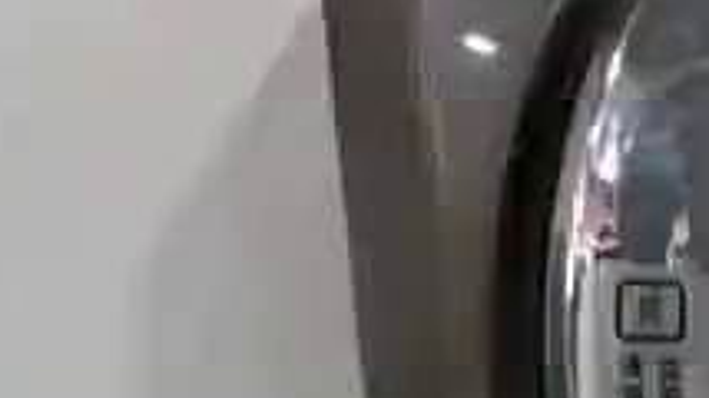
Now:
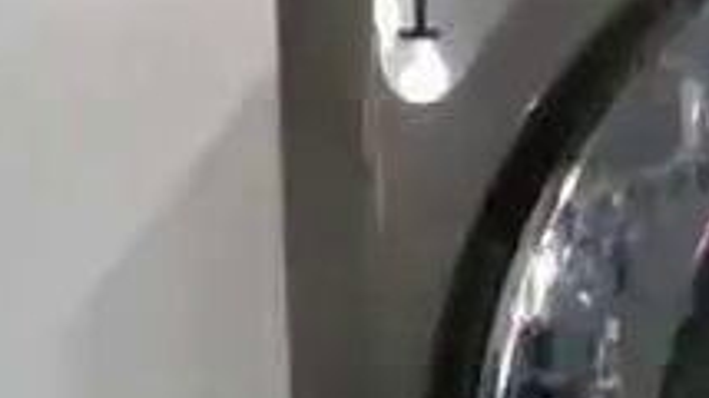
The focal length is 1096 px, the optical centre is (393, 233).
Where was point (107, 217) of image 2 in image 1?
[163, 162]
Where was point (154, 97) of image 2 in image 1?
[201, 38]
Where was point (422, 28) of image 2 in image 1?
out of view
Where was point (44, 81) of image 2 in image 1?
[90, 30]
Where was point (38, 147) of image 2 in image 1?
[89, 97]
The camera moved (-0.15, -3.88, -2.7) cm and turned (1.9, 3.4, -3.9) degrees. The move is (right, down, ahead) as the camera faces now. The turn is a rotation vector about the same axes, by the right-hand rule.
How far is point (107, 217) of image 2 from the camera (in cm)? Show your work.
In image 1: (163, 162)
Lens distortion: small
With the camera's turn undone = (163, 162) rotated by (-1.9, -3.4, 3.9) degrees = (99, 180)
Shift in y = 180 - 217 = -37 px
Pixels from centre = 180 - 233 = -53 px
Depth = (focal length * move down - pixels from centre * move ahead) / shift = (1096 * (-3.88) - (-53) * (-2.7)) / (-37) = (-4252.48 - 143.1) / (-37) = -4395.58 / (-37) = 118.8 cm
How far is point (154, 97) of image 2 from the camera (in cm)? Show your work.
In image 1: (201, 38)
Lens distortion: small
With the camera's turn undone = (201, 38) rotated by (-1.9, -3.4, 3.9) degrees = (147, 58)
Shift in y = 58 - 97 = -39 px
Pixels from centre = 58 - 233 = -175 px
Depth = (focal length * move down - pixels from centre * move ahead) / shift = (1096 * (-3.88) - (-175) * (-2.7)) / (-39) = (-4252.48 - 472.5) / (-39) = -4724.98 / (-39) = 121.2 cm
